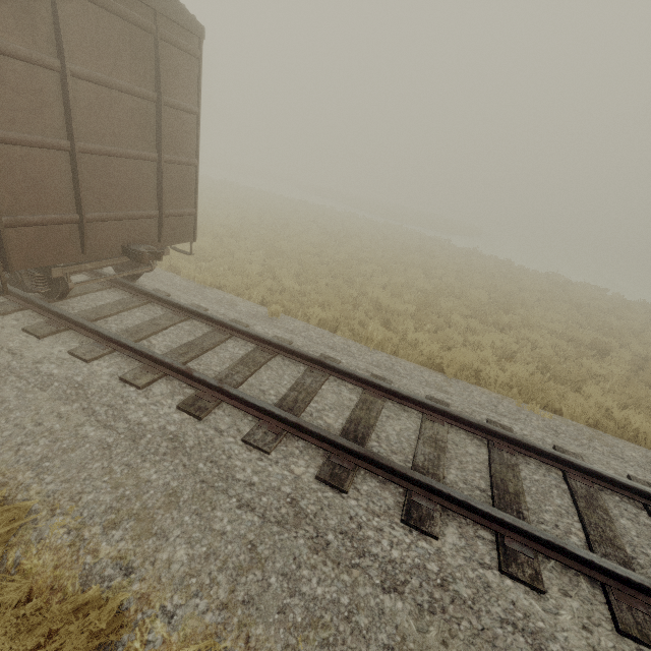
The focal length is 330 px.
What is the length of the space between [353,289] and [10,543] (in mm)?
9858

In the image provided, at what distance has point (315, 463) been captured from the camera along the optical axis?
3.86 metres

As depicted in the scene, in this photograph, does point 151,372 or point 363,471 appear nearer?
point 363,471

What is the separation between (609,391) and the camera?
8.14 meters

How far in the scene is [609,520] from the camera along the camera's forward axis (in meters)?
3.92

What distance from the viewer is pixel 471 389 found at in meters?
6.40

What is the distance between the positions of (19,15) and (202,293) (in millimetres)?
5043

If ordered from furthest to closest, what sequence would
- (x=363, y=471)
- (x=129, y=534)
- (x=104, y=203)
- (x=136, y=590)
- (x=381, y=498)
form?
(x=104, y=203) → (x=363, y=471) → (x=381, y=498) → (x=129, y=534) → (x=136, y=590)

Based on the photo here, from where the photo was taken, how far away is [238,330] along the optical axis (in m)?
5.93

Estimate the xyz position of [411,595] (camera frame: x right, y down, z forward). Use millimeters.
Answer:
(774, 2432, 2932)

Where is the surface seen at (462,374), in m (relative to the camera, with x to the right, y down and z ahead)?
(2.91, 1.05, 6.91)

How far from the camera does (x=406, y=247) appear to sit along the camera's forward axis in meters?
19.7

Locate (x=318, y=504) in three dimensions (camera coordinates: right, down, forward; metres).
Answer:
(-0.07, 1.88, 3.42)

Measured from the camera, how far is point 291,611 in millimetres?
2662

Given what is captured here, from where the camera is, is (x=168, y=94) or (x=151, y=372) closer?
(x=151, y=372)

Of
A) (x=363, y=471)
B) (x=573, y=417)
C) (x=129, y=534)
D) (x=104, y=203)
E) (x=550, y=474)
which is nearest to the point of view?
(x=129, y=534)

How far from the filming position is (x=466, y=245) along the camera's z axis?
3162cm

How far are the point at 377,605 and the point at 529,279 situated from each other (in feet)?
66.8

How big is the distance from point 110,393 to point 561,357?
1149 centimetres

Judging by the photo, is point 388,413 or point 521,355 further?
point 521,355

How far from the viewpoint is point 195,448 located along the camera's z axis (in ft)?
12.3

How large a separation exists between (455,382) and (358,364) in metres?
2.05

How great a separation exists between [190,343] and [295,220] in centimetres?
1656
